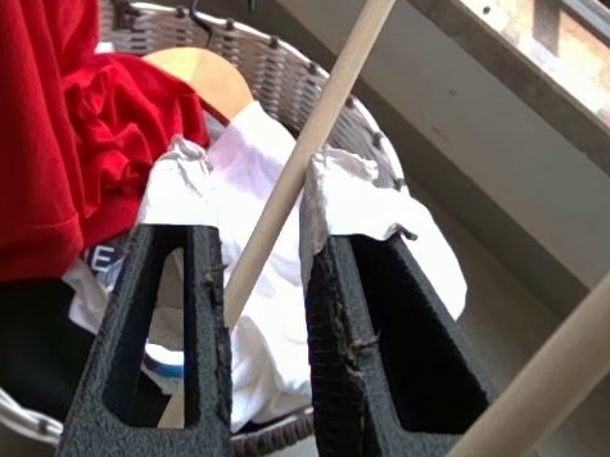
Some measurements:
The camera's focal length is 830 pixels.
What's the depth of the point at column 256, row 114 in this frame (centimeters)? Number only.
61.3
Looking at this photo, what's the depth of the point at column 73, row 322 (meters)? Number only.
0.548
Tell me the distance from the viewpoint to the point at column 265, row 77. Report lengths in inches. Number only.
26.7
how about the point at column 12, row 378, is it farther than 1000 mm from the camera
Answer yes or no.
No.
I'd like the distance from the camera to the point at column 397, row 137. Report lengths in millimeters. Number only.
1015
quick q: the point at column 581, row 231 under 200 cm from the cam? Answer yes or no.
Yes.
